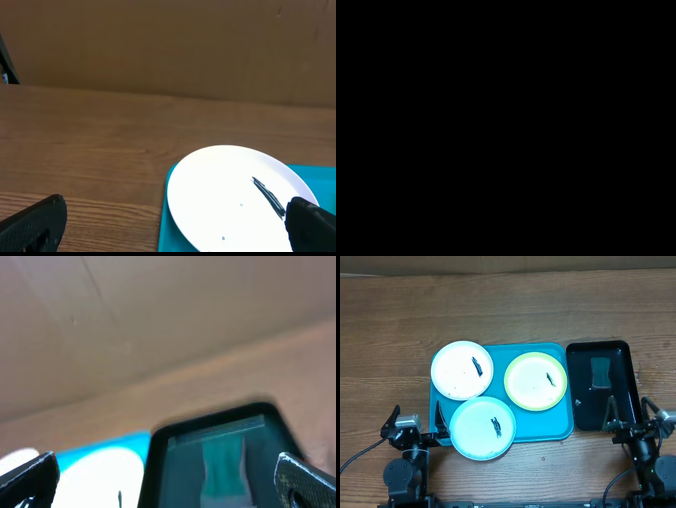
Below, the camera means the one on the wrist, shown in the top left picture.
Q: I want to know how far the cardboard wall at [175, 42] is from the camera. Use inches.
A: 21.4 inches or so.
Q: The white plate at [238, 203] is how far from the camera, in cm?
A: The depth is 29.7 centimetres.
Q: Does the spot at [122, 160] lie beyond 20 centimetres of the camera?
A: Yes.
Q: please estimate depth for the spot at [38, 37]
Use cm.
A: Looks like 58.3 centimetres.
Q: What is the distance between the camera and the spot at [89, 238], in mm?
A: It's roughly 260 millimetres from the lens.
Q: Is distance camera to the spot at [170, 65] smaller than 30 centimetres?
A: No.
